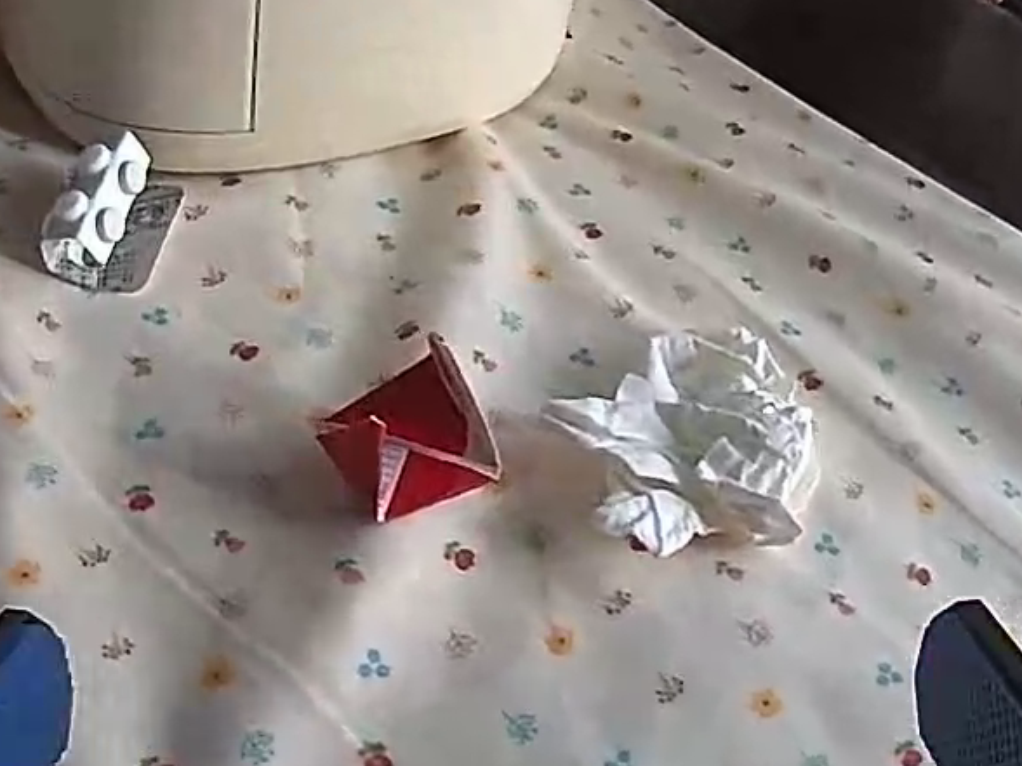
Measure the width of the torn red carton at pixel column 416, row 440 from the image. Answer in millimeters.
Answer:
36 millimetres
